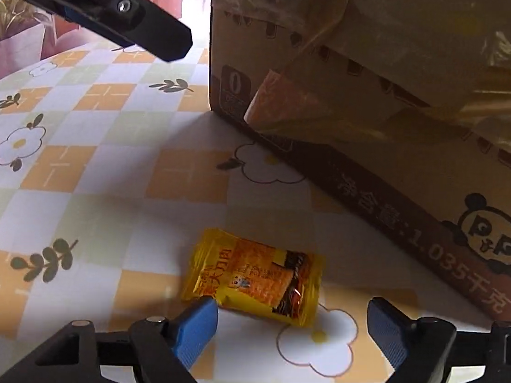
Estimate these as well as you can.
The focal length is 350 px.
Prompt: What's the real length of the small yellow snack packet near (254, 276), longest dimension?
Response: 70 millimeters

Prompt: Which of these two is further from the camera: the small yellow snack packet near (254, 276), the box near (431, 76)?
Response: the small yellow snack packet

